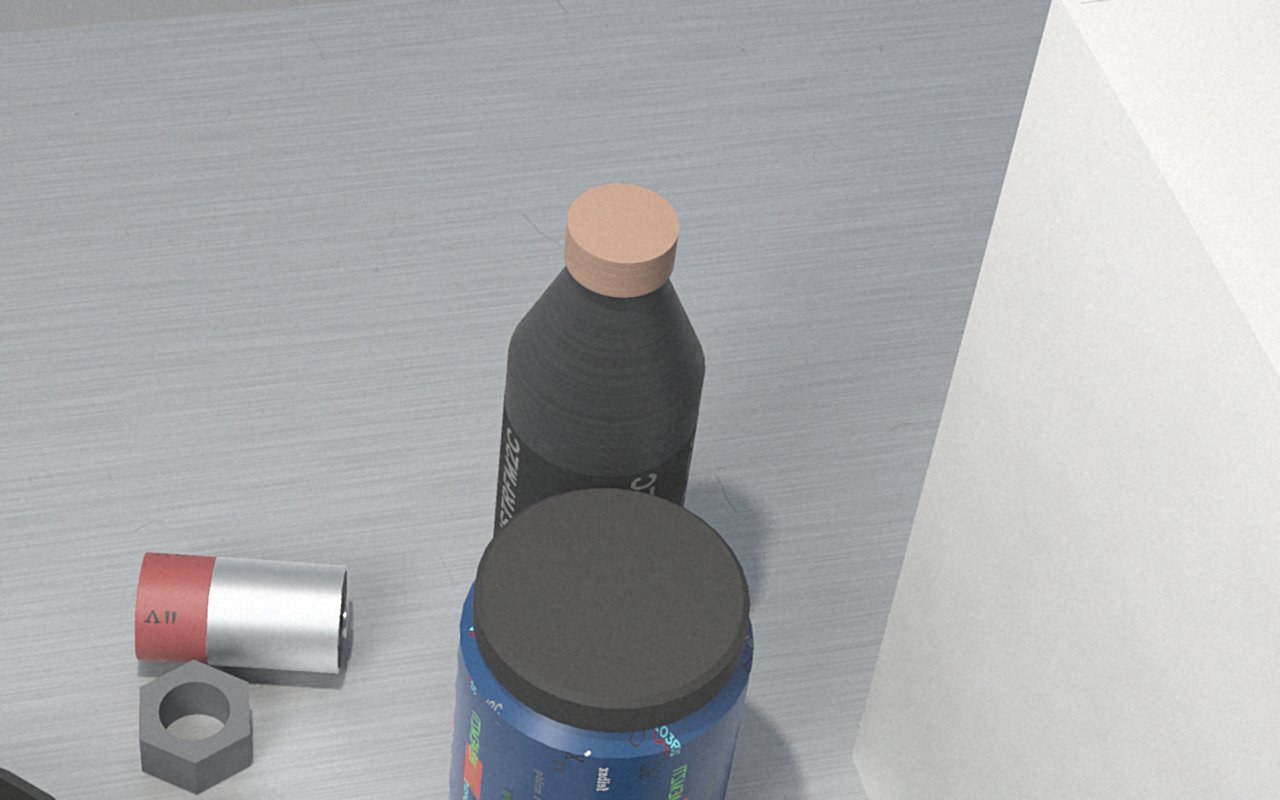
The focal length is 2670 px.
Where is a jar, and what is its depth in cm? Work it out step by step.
Location: (601, 655)
Edges: (458, 644), (753, 644)
Span in pixels = 753 − 458 = 295 px
True span ≈ 8.0 cm
Depth = focal length × true span ÷ span in pixels = 2670 × 8.0 ÷ 295 = 72.4 cm
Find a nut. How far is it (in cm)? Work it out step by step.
Location: (188, 699)
Edges: (139, 729), (249, 725)
Span in pixels = √((249 − 139)² + (729 − 725)²) = 110 px
True span ≈ 3.2 cm
Depth = focal length × true span ÷ span in pixels = 2670 × 3.2 ÷ 110 = 77.7 cm
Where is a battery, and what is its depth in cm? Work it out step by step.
Location: (241, 612)
Edges: (136, 605), (347, 619)
Span in pixels = √((347 − 136)² + (619 − 605)²) = 211 px
True span ≈ 6.3 cm
Depth = focal length × true span ÷ span in pixels = 2670 × 6.3 ÷ 211 = 79.7 cm
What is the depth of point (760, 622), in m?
0.85
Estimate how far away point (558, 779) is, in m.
0.71
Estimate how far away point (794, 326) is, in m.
0.94
